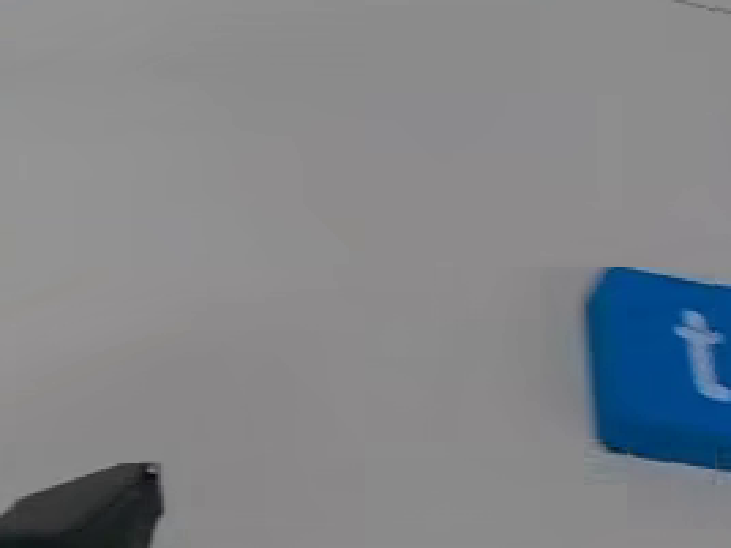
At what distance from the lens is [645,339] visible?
0.624 ft

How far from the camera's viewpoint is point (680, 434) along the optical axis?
0.588 ft

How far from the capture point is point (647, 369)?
0.185 meters

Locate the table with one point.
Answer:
(39,72)

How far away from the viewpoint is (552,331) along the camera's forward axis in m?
0.205
